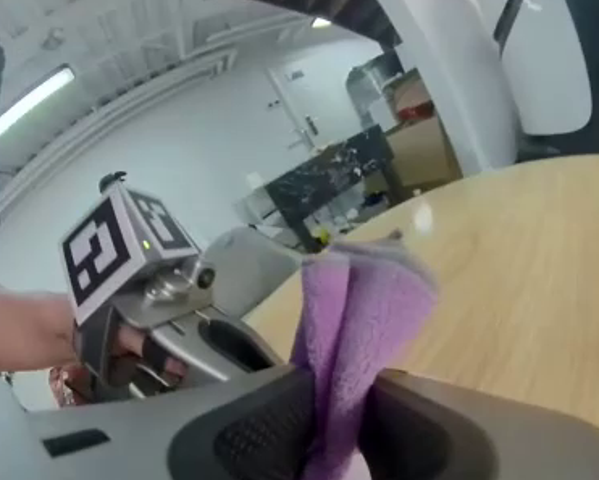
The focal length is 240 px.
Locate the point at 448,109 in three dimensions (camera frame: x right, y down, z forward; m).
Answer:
(0.538, -0.498, 0.754)

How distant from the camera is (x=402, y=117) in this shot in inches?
53.92

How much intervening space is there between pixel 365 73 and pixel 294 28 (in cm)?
215.9

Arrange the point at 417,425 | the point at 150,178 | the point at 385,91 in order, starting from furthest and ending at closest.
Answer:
the point at 150,178 → the point at 385,91 → the point at 417,425

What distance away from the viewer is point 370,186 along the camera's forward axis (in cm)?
143.9

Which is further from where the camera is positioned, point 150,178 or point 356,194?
point 150,178

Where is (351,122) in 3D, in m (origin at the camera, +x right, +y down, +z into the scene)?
(0.829, -1.993, 3.847)

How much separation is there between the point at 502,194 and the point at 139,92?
3572 millimetres

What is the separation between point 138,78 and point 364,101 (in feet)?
9.477

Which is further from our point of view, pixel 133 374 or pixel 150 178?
pixel 150 178

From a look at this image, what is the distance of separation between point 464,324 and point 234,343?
173 mm

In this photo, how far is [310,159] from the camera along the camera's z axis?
29.12 inches

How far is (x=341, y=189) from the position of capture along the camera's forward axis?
2.583 feet

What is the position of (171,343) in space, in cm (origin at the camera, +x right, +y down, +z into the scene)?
(-7.4, 5.8, 12.8)

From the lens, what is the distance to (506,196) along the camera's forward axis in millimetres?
234

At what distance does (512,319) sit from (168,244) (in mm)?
236

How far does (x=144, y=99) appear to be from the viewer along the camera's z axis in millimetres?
2691

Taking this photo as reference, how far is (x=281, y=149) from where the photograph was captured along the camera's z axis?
11.608 feet

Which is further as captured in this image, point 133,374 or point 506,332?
point 133,374

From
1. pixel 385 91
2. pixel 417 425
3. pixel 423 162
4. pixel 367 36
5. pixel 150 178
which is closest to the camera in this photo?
pixel 417 425

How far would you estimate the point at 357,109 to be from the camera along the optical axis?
7.113 ft

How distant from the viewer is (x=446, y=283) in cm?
18.6

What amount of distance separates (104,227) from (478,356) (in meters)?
0.242
